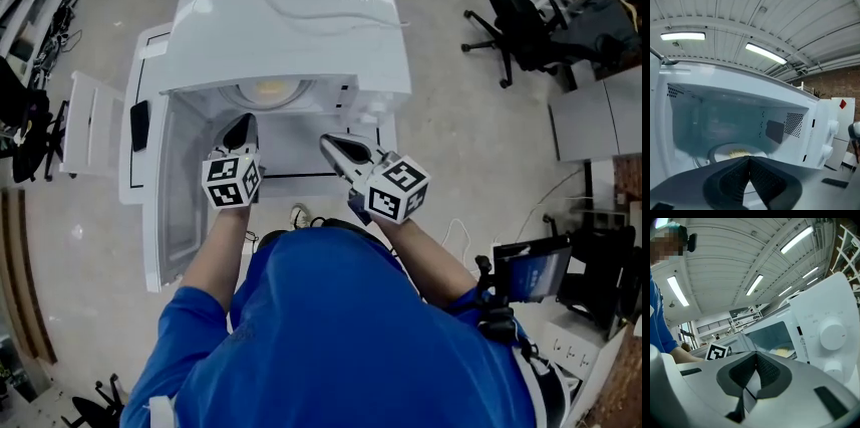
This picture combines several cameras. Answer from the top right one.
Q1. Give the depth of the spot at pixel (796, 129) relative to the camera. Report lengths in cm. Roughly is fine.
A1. The depth is 21 cm.

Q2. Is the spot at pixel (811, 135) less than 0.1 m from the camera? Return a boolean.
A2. False

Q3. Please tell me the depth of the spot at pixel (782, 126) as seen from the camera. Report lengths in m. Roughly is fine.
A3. That's 0.26 m.

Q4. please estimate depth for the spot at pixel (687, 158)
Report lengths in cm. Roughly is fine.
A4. Looks like 14 cm.

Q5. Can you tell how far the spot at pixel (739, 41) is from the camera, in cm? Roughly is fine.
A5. Estimated at 213 cm.

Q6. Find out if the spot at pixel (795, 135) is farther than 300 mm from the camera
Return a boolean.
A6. False

